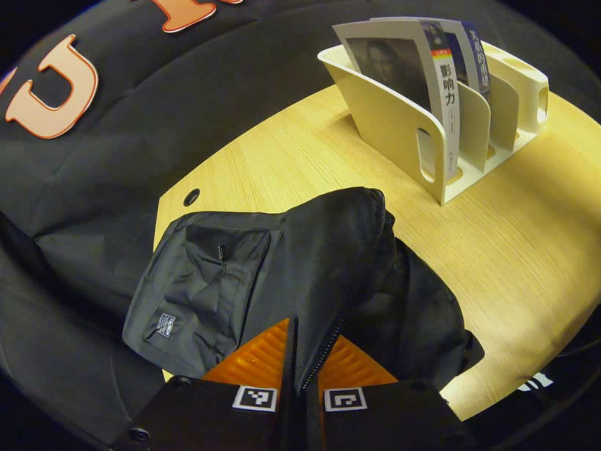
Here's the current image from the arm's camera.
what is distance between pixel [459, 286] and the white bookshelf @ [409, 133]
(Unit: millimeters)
Close to 200 mm.
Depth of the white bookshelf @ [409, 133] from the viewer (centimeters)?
The depth is 22.4 cm.
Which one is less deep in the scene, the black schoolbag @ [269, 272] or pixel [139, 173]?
It's the black schoolbag @ [269, 272].
